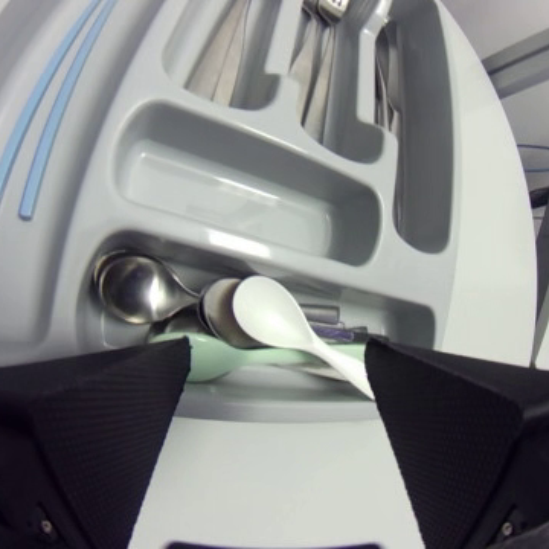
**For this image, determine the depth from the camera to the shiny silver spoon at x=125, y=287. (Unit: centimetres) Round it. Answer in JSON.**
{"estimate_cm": 13}

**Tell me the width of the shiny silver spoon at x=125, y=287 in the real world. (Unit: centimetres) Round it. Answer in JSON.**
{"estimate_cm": 3}

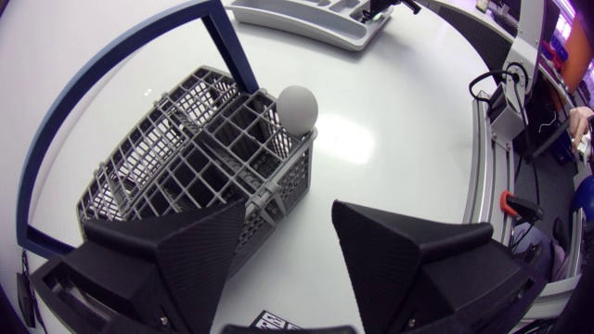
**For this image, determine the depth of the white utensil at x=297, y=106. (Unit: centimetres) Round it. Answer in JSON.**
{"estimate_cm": 13}

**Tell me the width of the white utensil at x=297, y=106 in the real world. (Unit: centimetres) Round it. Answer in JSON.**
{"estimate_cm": 3}

